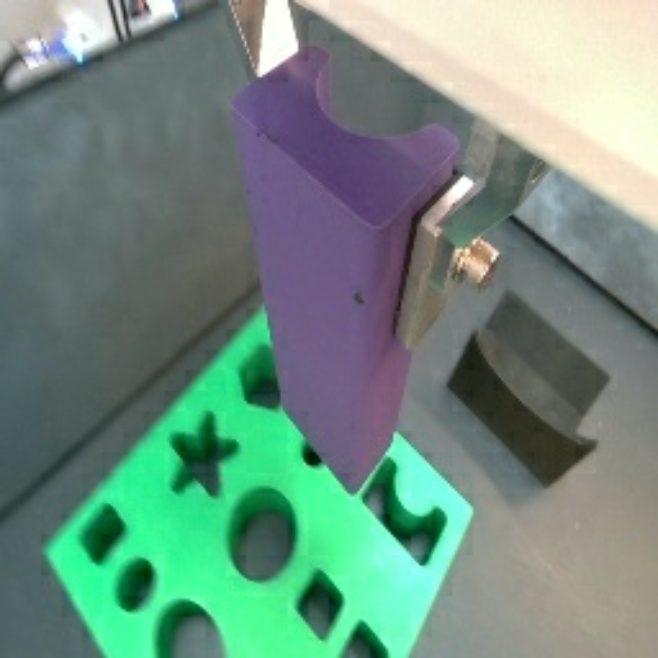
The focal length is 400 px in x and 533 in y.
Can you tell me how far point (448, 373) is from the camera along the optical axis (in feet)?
1.420

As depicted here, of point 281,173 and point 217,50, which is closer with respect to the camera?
point 281,173

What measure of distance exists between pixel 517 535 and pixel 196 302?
35.3cm

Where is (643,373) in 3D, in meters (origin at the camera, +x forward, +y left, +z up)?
(0.450, -0.364, -0.036)

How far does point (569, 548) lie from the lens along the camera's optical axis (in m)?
0.360

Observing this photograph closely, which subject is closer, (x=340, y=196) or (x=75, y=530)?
(x=340, y=196)

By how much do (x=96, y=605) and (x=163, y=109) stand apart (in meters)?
0.324

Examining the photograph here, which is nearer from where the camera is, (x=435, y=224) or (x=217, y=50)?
(x=435, y=224)

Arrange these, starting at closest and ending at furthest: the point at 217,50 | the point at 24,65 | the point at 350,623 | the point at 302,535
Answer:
the point at 350,623 < the point at 302,535 < the point at 217,50 < the point at 24,65

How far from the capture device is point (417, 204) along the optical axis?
10.8 centimetres

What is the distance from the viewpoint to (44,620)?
0.310m

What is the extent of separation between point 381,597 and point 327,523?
0.055m

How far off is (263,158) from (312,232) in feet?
0.077

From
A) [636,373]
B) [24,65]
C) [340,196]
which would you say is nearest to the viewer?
[340,196]

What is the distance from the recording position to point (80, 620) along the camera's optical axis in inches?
12.23

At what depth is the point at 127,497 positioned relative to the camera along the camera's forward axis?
30.6 centimetres

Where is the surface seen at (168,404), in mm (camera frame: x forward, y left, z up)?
(395, 150, -54)

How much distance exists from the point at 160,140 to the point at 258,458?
0.249 m

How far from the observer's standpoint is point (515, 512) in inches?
14.64

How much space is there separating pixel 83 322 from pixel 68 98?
0.145m

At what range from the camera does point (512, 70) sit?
67 mm

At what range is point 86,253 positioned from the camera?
358mm

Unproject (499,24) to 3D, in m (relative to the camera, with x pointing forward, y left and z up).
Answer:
(0.068, -0.030, 0.039)
